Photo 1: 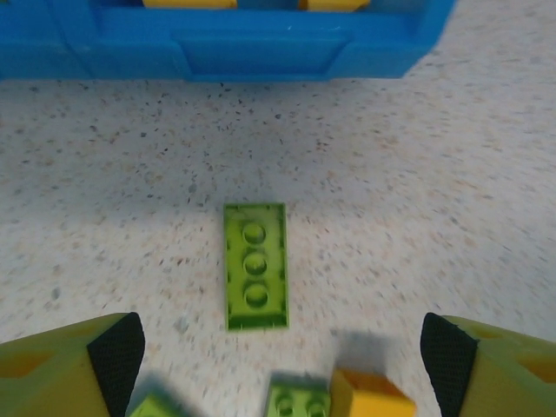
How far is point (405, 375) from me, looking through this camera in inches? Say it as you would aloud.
seven inches
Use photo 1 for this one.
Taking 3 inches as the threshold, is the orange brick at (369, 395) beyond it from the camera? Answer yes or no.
yes
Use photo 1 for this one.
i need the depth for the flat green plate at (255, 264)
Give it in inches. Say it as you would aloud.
seven inches
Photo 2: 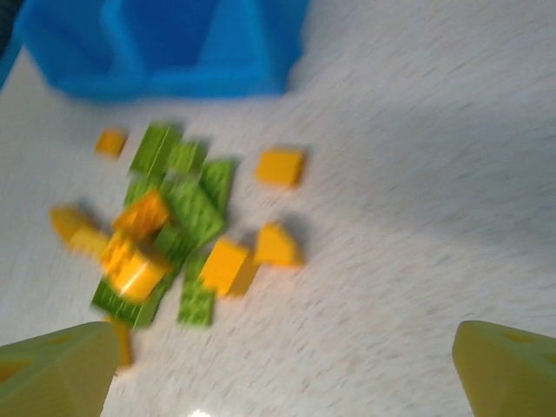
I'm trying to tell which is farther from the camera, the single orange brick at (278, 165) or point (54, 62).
point (54, 62)
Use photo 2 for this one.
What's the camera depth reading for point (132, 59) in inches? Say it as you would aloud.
thirteen inches
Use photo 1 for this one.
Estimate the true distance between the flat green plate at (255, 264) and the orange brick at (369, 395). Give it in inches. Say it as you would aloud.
three inches
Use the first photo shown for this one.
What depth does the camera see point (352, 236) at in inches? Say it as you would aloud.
eight inches
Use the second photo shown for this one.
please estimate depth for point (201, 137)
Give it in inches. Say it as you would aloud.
fifteen inches
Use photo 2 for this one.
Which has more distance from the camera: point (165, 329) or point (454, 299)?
point (165, 329)
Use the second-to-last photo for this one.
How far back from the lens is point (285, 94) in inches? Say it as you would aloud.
eight inches
